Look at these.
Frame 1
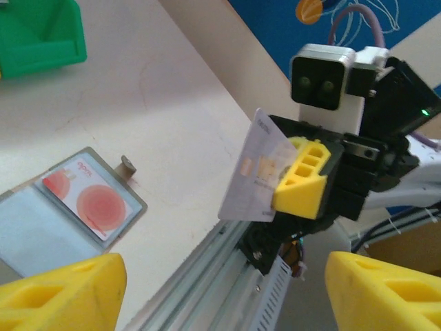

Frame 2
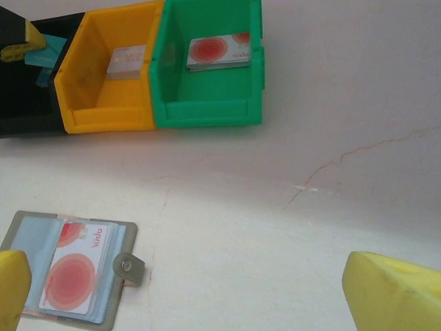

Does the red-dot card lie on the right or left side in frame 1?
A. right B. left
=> B.
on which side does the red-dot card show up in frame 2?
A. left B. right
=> A.
